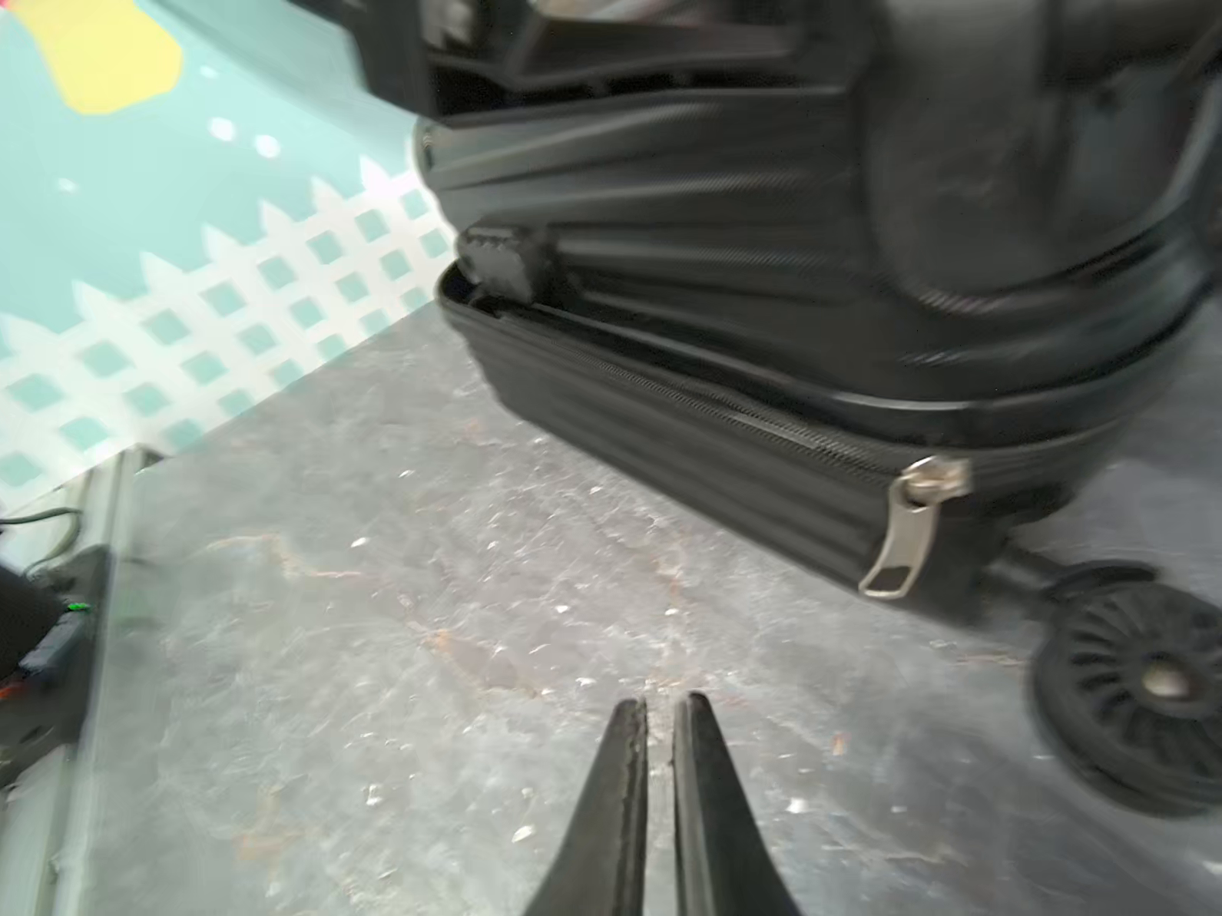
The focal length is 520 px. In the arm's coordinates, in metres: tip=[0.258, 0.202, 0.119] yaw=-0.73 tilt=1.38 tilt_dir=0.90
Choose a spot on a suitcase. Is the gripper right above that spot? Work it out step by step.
Suitcase: at (829, 270)
Going straight down, the gripper lands at: (762, 915)
Gap right in the image ≈ 0.052 m
Gap up in the image ≈ 0.081 m
Image right, in the arm's axes = (cos(yaw), sin(yaw)) = (cos(-0.73), sin(-0.73)) = (0.745, -0.667)
Image up, in the arm's axes = (-sin(yaw), cos(yaw)) = (0.667, 0.745)
Move = gap right × image right + gap up × image up = 0.052 × (0.745, -0.667) + 0.081 × (0.667, 0.745) = (0.093, 0.026) m
Target = tip + move = (0.258, 0.202) + (0.093, 0.026) = (0.351, 0.228) m
Distance to move = √(0.093² + 0.026²) = 0.097 m
Lined up (within 0.02 m)? 0.097 ≥ 0.02, so no
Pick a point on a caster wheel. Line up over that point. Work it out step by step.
Caster wheel: at (1167, 702)
Going straight down, the gripper lands at: (762, 915)
Gap right in the image ≈ 0.122 m
Gap up in the image ≈ 0.029 m
Image right, in the arm's axes = (cos(yaw), sin(yaw)) = (cos(-0.73), sin(-0.73)) = (0.745, -0.667)
Image up, in the arm's axes = (-sin(yaw), cos(yaw)) = (0.667, 0.745)
Move = gap right × image right + gap up × image up = 0.122 × (0.745, -0.667) + 0.029 × (0.667, 0.745) = (0.110, -0.060) m
Target = tip + move = (0.258, 0.202) + (0.110, -0.060) = (0.368, 0.142) m
Distance to move = √(0.110² + (-0.060)²) = 0.125 m
Lined up to begin with (within 0.02 m)? 0.125 ≥ 0.02, so no
